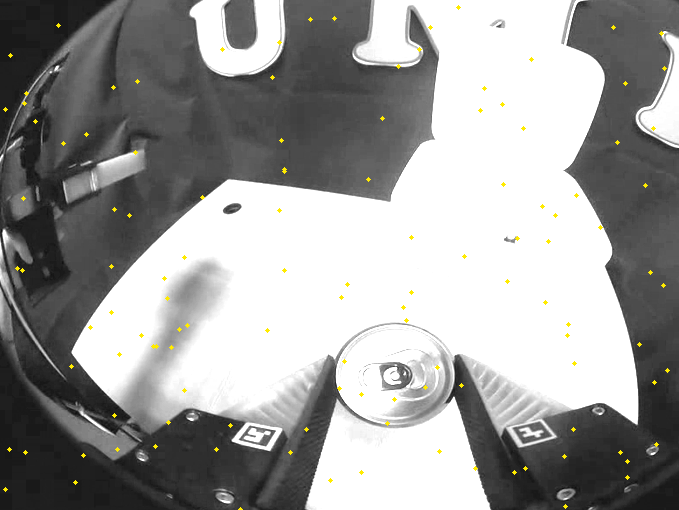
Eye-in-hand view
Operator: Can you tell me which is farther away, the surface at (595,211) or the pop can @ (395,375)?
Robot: The surface at (595,211).
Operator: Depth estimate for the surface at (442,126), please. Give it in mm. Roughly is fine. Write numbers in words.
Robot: Two hundred eighty-four millimetres.
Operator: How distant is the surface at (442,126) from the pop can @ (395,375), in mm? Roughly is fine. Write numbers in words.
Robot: Three hundred five millimetres.
